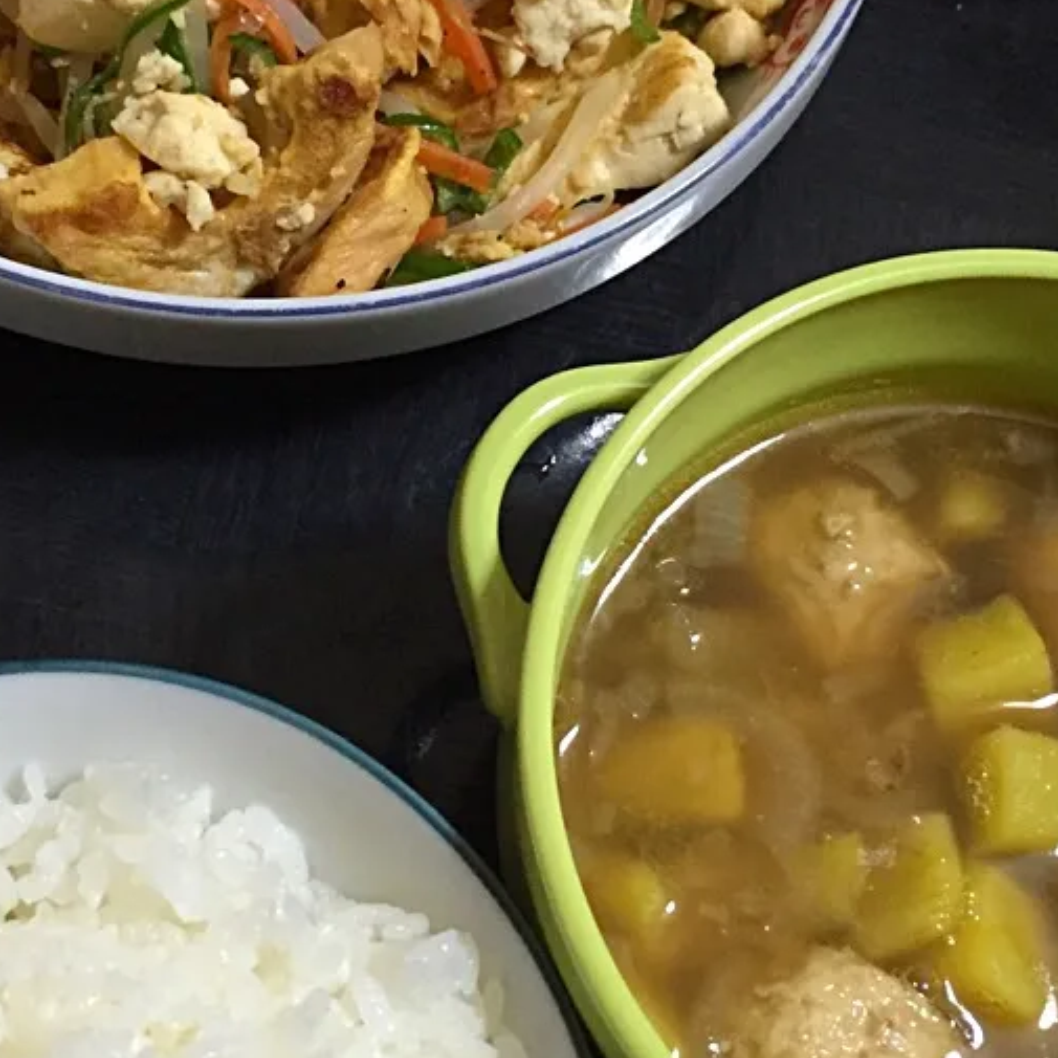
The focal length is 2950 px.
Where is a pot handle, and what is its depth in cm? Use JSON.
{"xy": [487, 512], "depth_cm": 39.6}
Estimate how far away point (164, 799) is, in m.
0.427
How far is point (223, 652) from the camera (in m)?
0.465
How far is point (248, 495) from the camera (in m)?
0.477
